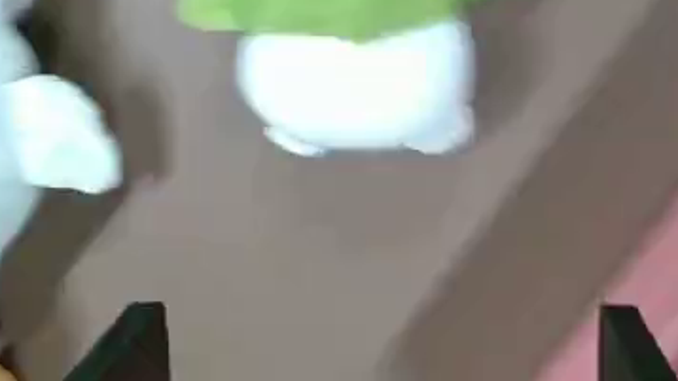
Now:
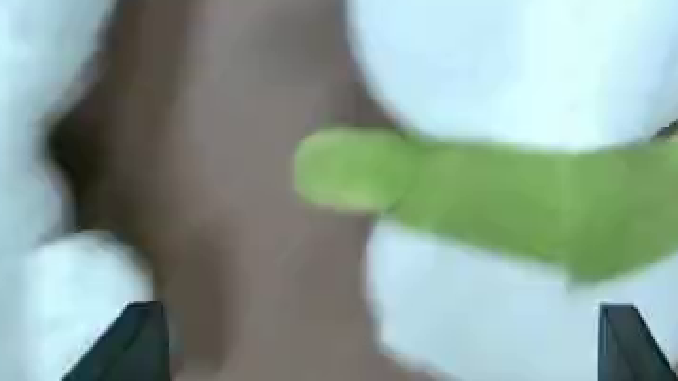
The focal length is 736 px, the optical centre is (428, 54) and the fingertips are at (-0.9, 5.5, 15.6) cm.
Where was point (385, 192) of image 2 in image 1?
[240, 15]
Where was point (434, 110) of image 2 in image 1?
out of view
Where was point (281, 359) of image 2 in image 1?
[206, 163]
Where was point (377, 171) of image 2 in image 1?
[234, 1]
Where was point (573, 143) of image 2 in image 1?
out of view
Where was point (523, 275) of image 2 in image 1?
[323, 44]
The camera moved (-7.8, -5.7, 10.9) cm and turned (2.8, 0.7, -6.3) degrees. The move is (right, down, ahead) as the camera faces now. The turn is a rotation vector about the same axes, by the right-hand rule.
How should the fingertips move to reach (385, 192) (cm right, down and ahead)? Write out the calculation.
In image 1: (240, 15)
Lens distortion: small
Without the rotation = (240, 15) rotated by (-2.8, -0.7, 6.3) degrees = (234, 30)
Shift in y = 30 - 192 = -162 px
Pixels from centre = 30 - 54 = -24 px
Depth = (focal length × move down - pixels from centre × move ahead) / shift = (736 × (-5.7) - (-24) × 10.9) / (-162) = (-4195.2 - (-261.6)) / (-162) = -3933.6 / (-162) = 24.3 cm
Right of the camera = (x - centre x) × depth / focal length = (385 - 428) × 24.3 / 736 = -1.4 cm
Down from the camera = (y - centre y) × depth / focal length = (192 - 54) × 24.3 / 736 = 4.6 cm
From the fingertips = (right, down, depth) - fingertips = (-1.4, 4.6, 24.3) - (-0.9, 5.5, 15.6) = (-0.5, -0.9, 8.7) cm
If I closed now, would that point be between the fingertips? no
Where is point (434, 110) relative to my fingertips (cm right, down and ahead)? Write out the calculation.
In image 1: out of view, so can't triangulate
Estimated depth ≈ 22.9 cm
Right of the camera = (x - centre x) × depth / focal length = (434 - 428) × 22.9 / 736 = 0.2 cm
Down from the camera = (y - centre y) × depth / focal length = (110 - 54) × 22.9 / 736 = 1.7 cm
From the fingertips = (right, down, depth) - fingertips = (0.2, 1.7, 22.9) - (-0.9, 5.5, 15.6) = (1.1, -3.8, 7.3) cm
If I closed now, would that point be between the fingertips? no
